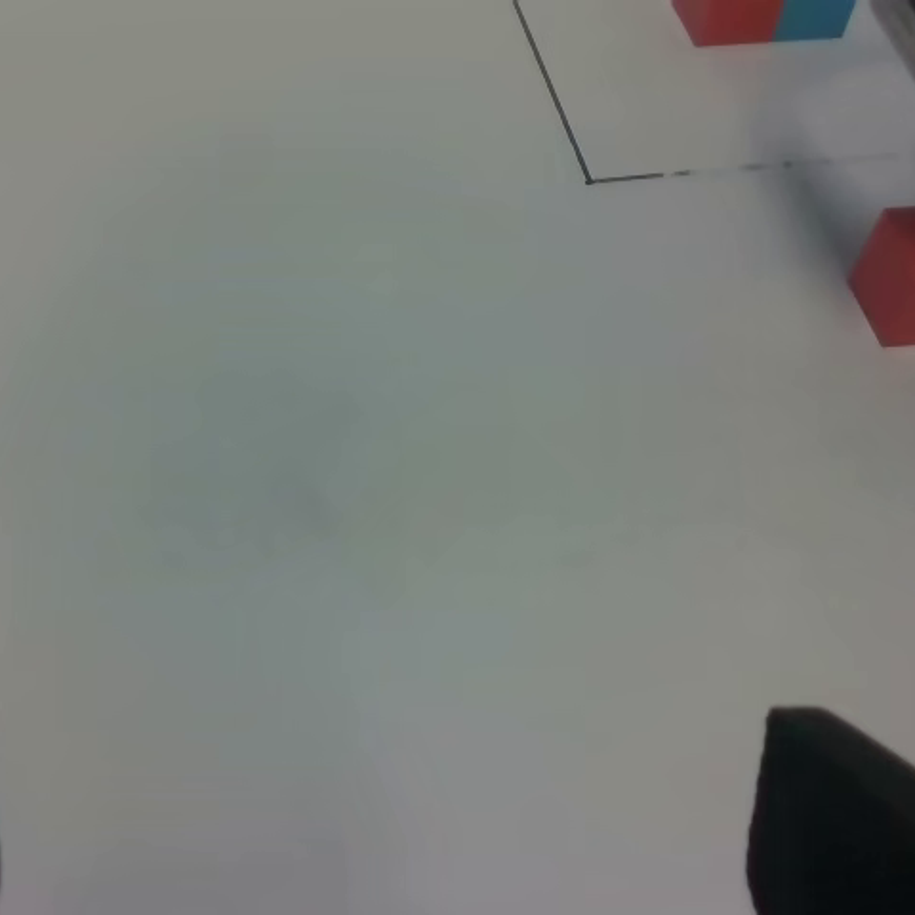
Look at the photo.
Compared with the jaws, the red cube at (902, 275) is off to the right.
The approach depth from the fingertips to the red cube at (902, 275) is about 34.6 cm.
